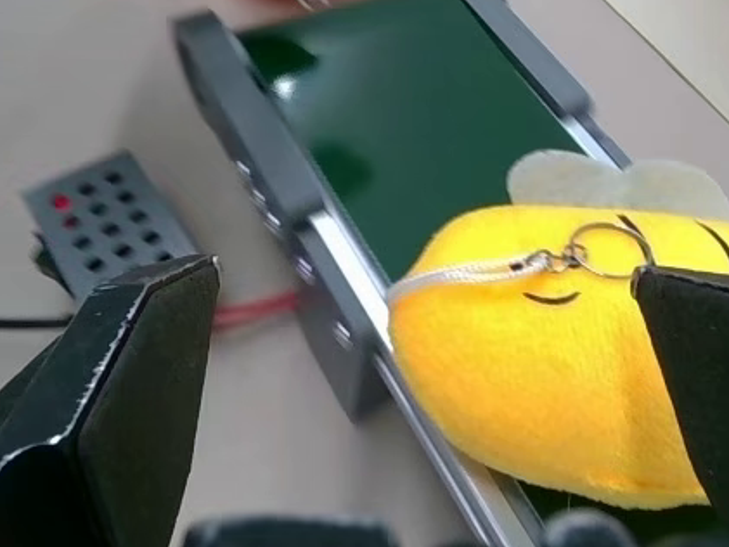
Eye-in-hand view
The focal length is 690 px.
closer one (the point at x=137, y=274, the point at x=6, y=154): the point at x=137, y=274
range offset the point at x=45, y=23 behind the point at x=206, y=258: 0.201 m
distance the point at x=45, y=23 to the point at x=206, y=258: 0.257 m
